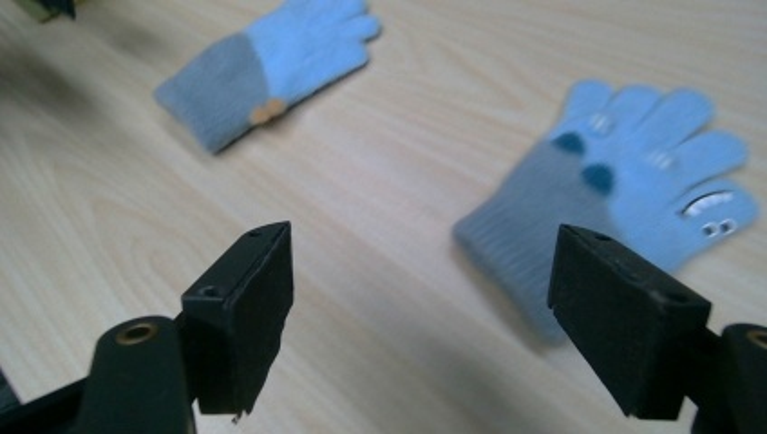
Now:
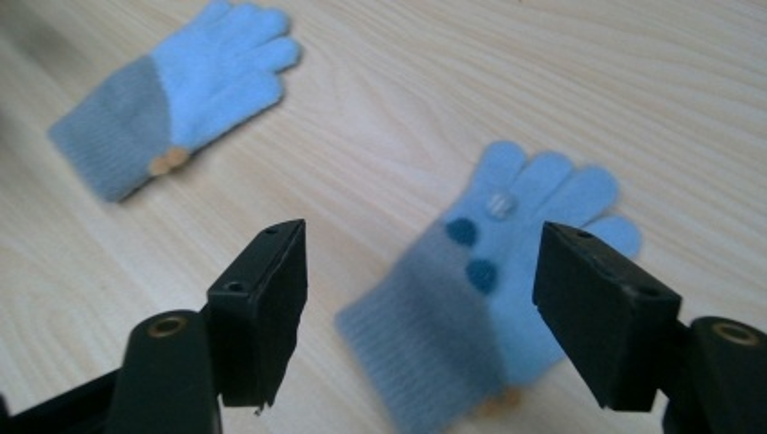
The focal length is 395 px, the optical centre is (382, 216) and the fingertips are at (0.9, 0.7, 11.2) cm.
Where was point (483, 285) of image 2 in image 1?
[604, 183]
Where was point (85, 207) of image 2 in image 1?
[182, 161]
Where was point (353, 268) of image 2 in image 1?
[458, 193]
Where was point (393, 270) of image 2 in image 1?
[502, 186]
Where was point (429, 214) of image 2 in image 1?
[525, 144]
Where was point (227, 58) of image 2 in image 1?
[313, 32]
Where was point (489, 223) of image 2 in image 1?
[593, 138]
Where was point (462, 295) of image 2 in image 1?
[578, 200]
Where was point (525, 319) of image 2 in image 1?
[649, 219]
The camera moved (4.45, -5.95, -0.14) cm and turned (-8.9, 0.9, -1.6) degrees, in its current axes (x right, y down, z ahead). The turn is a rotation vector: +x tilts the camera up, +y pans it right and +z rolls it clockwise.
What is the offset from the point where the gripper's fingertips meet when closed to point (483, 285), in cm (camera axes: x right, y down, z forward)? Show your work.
Match in image 1: (604, 183)
Lens distortion: small
Corrected for the turn = (604, 183) rotated by (8.9, -0.9, 1.6) degrees = (603, 127)
Parallax in y = 127 − 285 = -158 px
Pixels from centre = 127 − 216 = -89 px
Depth = (focal length × move down − pixels from centre × move ahead) ÷ parallax = (395 × (-5.95) − (-89) × (-0.14)) ÷ (-158) = (-2350.25 − 12.46) ÷ (-158) = -2362.71 ÷ (-158) = 15.0 cm
Right of the camera = (x − centre x) × depth ÷ focal length = (483 − 382) × 15.0 ÷ 395 = 3.8 cm
Down from the camera = (y − centre y) × depth ÷ focal length = (285 − 216) × 15.0 ÷ 395 = 2.6 cm
Offset = (right, down, depth) − fingertips = (3.8, 2.6, 15.0) − (0.9, 0.7, 11.2) = (2.9, 1.9, 3.8) cm
Would the fingertips close on that exact spot? no
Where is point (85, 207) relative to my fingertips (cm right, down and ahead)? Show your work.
Match in image 1: (182, 161)
Lens distortion: small
Corrected for the turn = (182, 161) rotated by (8.9, -0.9, 1.6) degrees = (169, 90)
Parallax in y = 90 − 207 = -117 px
Pixels from centre = 90 − 216 = -126 px
Depth = (focal length × move down − pixels from centre × move ahead) ÷ parallax = (395 × (-5.95) − (-126) × (-0.14)) ÷ (-117) = (-2350.25 − 17.64) ÷ (-117) = -2367.89 ÷ (-117) = 20.2 cm
Right of the camera ≈ -15.4 cm
Down from the camera ≈ -0.5 cm
Offset = (right, down, depth) − fingertips = (-15.4, -0.5, 20.2) − (0.9, 0.7, 11.2) = (-16.3, -1.2, 9.0) cm
Would the fingertips close on that exact spot? no
